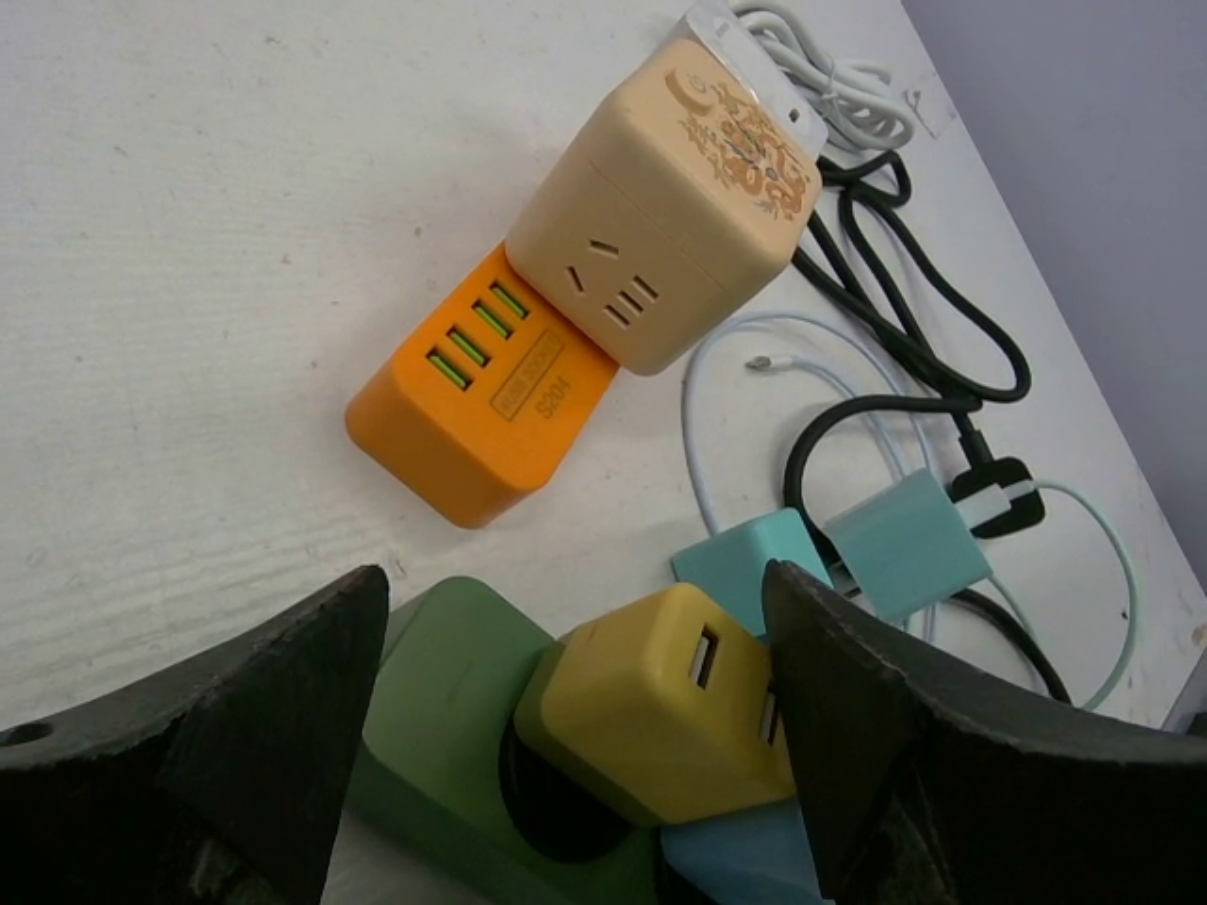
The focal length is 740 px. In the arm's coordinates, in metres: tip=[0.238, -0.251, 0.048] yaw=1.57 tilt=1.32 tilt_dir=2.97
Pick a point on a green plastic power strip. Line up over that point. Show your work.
Green plastic power strip: pixel (462, 651)
Where the gripper would land: (519, 604)
Error right in the picture ~ -0.013 m
Error up in the picture ~ -0.012 m
Picture right, in the arm's axes = (cos(yaw), sin(yaw)) = (cos(1.57), sin(1.57)) = (0.001, 1.000)
Picture up, in the arm's axes = (-sin(yaw), cos(yaw)) = (-1.000, 0.001)
Move = error right * picture right + error up * picture up = -0.013 * (0.001, 1.000) + (-0.012) * (-1.000, 0.001) = (0.012, -0.013) m
New position = tip + move = (0.238, -0.251) + (0.012, -0.013) = (0.250, -0.264) m
Distance to move = sqrt(0.012**2 + (-0.013)**2) = 0.018 m
Lined up already (within 0.02 m)? 0.018 < 0.02, so yes
